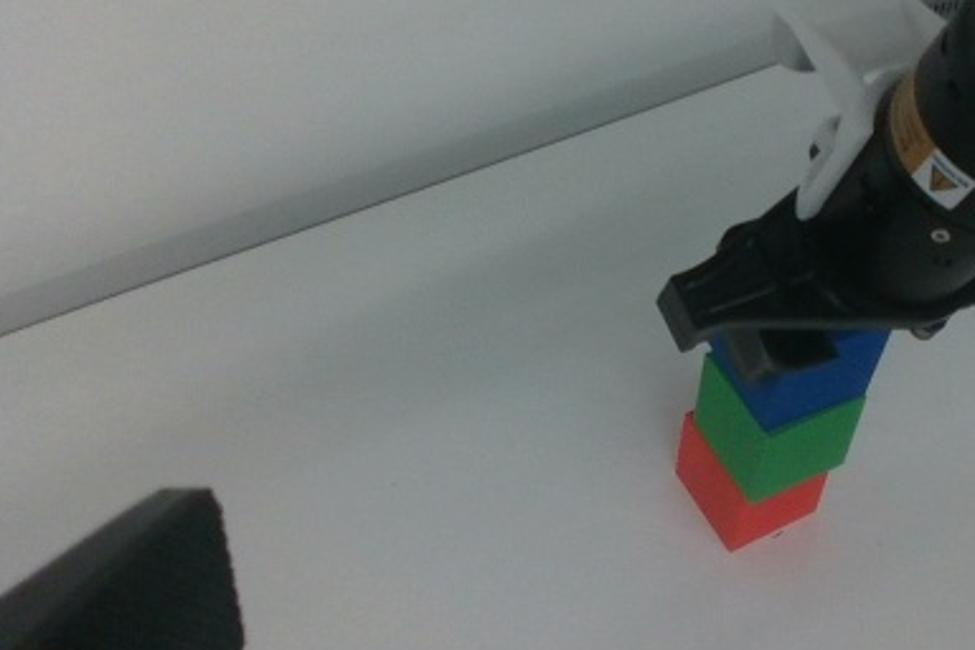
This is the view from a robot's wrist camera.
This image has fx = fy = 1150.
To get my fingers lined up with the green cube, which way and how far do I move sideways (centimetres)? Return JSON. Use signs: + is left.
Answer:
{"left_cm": -5.5}
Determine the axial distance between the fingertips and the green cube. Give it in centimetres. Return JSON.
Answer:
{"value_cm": 31.1}
